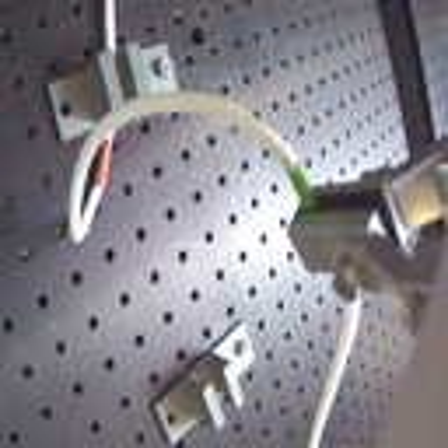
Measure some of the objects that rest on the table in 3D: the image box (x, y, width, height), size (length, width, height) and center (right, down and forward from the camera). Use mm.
1. gray metal bracket: [49, 42, 129, 102]; [87, 30, 32]; [-65, -67, 220] mm

